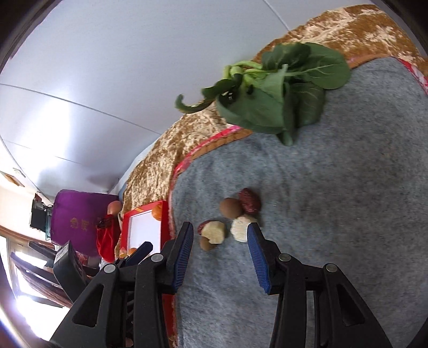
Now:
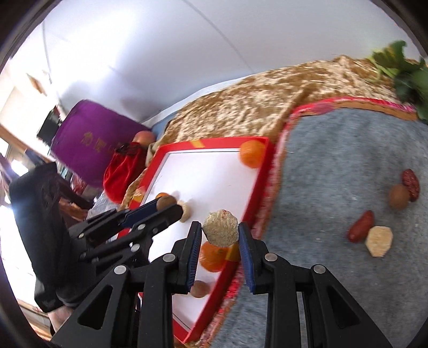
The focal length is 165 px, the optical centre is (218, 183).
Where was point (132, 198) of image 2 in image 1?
[119, 257]
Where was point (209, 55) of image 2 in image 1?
[126, 135]
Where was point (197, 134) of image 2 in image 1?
[140, 200]
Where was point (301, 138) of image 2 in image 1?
[176, 195]
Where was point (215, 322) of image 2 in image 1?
[174, 317]
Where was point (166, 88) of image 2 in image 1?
[113, 163]
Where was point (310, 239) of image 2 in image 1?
[196, 257]
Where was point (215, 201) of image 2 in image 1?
[156, 246]
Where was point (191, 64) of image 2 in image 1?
[119, 144]
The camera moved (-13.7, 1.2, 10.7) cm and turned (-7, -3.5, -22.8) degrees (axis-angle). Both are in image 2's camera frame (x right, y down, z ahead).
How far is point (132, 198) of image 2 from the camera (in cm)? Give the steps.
Match in image 1: (119, 257)
Lens distortion: too large to triangulate
Estimated depth ≈ 31.9 cm
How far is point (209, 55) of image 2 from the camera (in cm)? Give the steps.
Match in image 1: (126, 135)
Lens distortion: too large to triangulate
Estimated depth ≈ 28.3 cm
